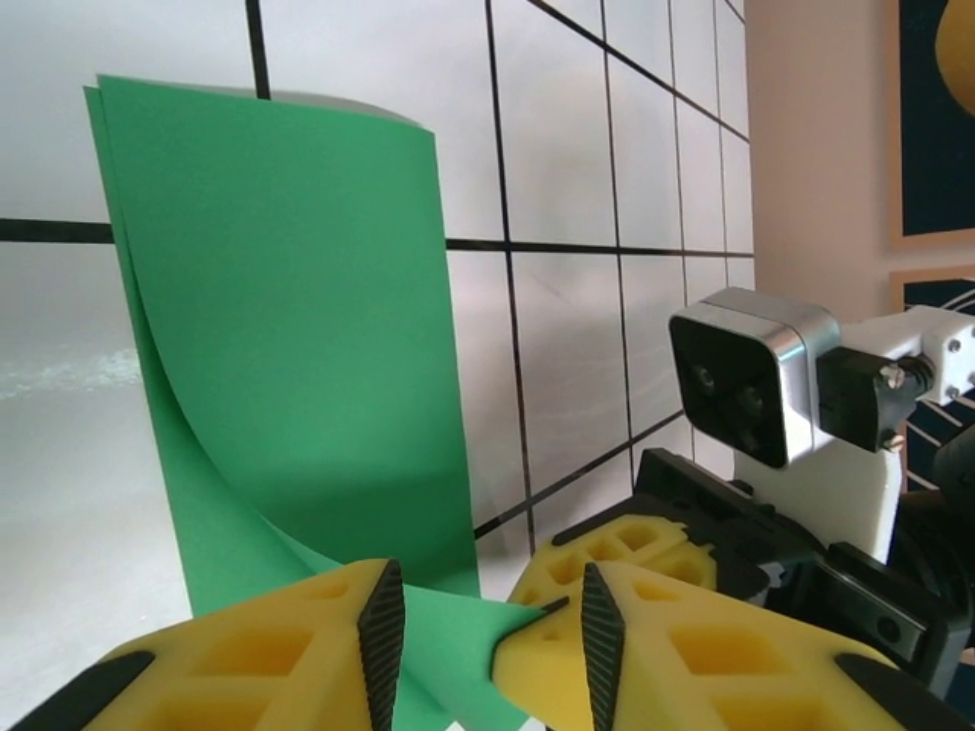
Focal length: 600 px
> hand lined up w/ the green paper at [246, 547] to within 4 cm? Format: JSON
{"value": false}
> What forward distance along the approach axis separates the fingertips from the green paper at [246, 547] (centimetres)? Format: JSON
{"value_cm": 3.9}
